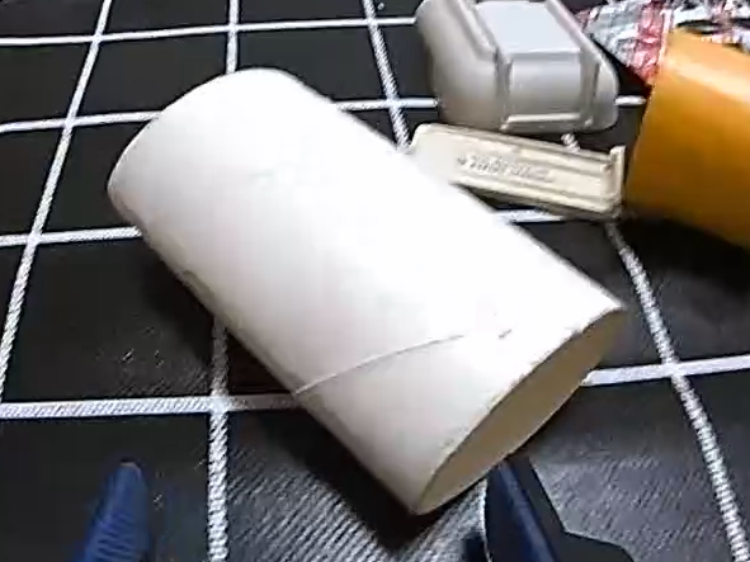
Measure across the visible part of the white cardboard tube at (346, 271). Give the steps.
Actual size: about 4.5 cm
Opposite edges: (261, 359), (437, 180)
Size in the image = sqrt((437 - 261)^2 + (359 - 180)^2) = 251 px
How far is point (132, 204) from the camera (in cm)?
15.9
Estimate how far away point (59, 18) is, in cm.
26.8
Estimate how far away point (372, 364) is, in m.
0.124
